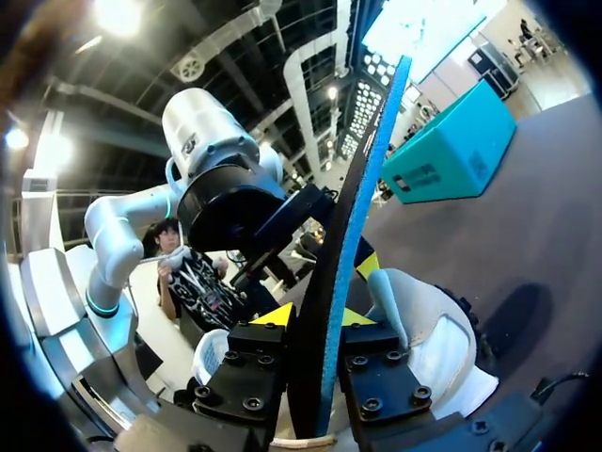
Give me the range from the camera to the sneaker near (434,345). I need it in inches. 2.6 in.
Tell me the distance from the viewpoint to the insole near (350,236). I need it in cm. 6.9 cm.
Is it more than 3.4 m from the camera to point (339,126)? Yes.
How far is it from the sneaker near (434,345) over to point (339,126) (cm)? 782.0 cm.
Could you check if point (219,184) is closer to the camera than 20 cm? Yes.
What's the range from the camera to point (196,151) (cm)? 16.2 cm.
